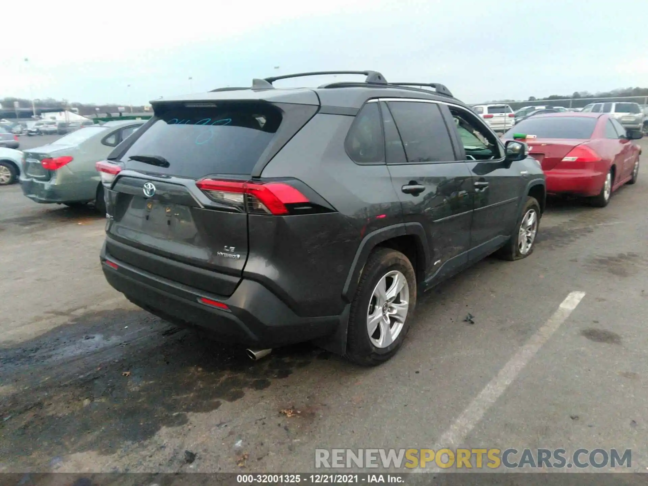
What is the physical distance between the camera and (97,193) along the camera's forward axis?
8070 mm

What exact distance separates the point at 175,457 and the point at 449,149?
301cm

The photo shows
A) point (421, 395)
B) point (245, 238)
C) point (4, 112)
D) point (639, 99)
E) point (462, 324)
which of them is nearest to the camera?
point (245, 238)

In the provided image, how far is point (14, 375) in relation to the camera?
334cm

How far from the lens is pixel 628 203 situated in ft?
28.9

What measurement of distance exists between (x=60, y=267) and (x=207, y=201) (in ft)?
12.8

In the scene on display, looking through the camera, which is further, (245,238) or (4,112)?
(4,112)

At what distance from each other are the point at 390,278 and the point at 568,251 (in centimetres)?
368

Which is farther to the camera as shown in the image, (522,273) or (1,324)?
(522,273)

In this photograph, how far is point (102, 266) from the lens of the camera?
11.2ft

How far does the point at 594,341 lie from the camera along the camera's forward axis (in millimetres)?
3715

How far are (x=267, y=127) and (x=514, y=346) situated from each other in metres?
2.45

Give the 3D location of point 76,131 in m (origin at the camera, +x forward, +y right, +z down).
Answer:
(8.95, -4.59, -2.06)

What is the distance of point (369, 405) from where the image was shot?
2979mm

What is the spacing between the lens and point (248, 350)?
3.03 meters

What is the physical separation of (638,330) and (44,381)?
444cm

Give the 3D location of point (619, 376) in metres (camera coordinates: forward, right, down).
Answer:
(3.23, 1.98, 0.89)

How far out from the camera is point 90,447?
2.62 meters

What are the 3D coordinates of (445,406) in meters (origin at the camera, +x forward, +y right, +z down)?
(2.95, 0.74, 1.00)

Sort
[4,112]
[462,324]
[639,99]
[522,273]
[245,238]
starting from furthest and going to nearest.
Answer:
[4,112]
[639,99]
[522,273]
[462,324]
[245,238]

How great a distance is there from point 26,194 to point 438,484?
27.0ft

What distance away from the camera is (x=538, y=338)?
3.78 m
